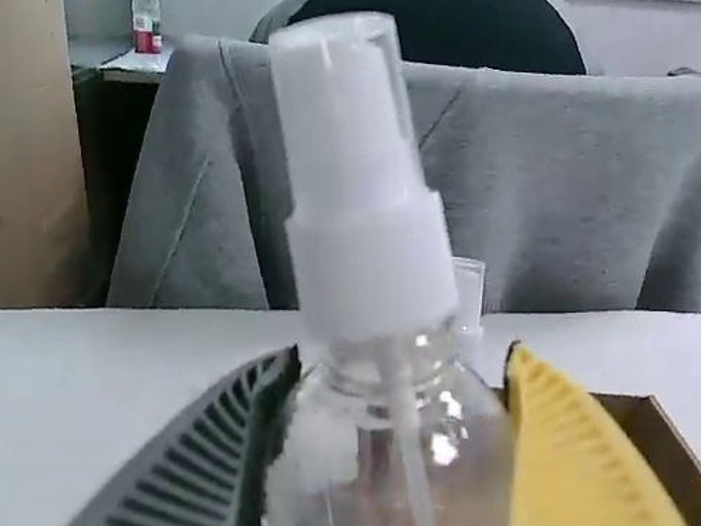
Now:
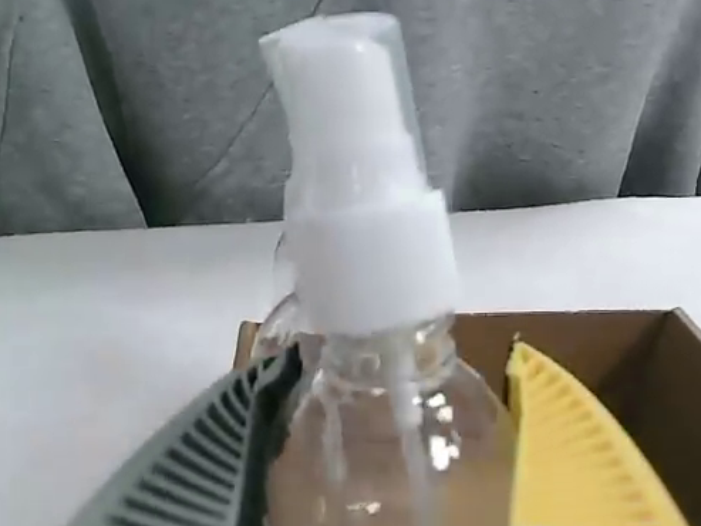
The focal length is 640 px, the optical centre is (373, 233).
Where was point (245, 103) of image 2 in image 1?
hidden
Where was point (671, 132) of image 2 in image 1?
[680, 262]
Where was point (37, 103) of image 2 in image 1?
[209, 218]
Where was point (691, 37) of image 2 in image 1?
[692, 192]
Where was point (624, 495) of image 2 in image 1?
on the gripper
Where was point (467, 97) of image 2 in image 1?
[517, 228]
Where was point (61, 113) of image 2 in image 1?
[224, 225]
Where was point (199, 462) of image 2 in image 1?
on the gripper
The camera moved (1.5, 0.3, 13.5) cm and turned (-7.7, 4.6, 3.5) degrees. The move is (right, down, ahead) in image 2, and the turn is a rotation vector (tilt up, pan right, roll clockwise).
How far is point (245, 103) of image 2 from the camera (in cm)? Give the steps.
Match in image 1: hidden, so can't triangulate
Depth by eye ≈ 39.2 cm
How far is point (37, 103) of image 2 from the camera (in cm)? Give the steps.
Match in image 1: (209, 218)
Lens distortion: small
Corrected for the turn = (209, 218) rotated by (7.7, -4.6, -3.5) degrees = (147, 142)
Disparity in x = 147 - 37 = 110 px
Pixels from centre = 147 - 373 = -226 px
Depth = (focal length · move right - pixels from centre · move ahead) / disparity = (640 · 1.5 - (-226) · 13.5) / 110 = (960 - (-3051)) / 110 = 4011 / 110 = 36.5 cm
